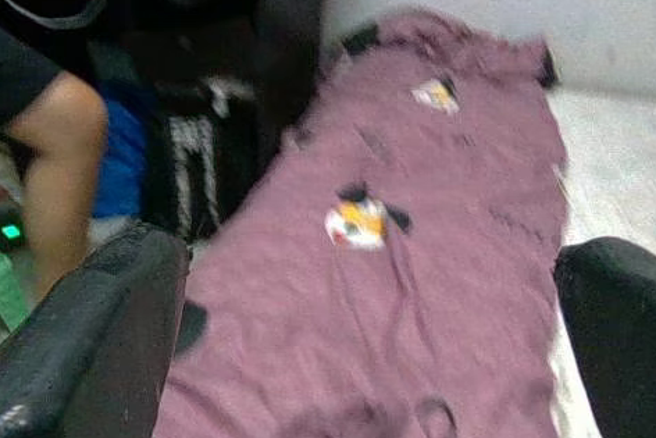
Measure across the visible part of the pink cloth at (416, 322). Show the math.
Real size ≈ 39.8 cm
Opposite edges: (201, 262), (545, 358)
Apparent size = sqrt((545 - 201)^2 + (358 - 262)^2) = 357 px
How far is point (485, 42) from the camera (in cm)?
128.2
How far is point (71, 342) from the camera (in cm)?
6.3
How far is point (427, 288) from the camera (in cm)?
63.9
